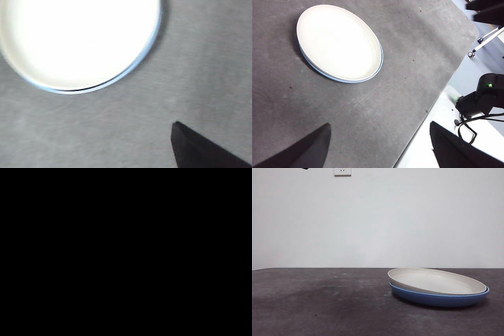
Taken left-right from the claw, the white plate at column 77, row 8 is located 0.7 cm to the left.
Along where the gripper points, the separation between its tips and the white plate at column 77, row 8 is 28.6 cm.
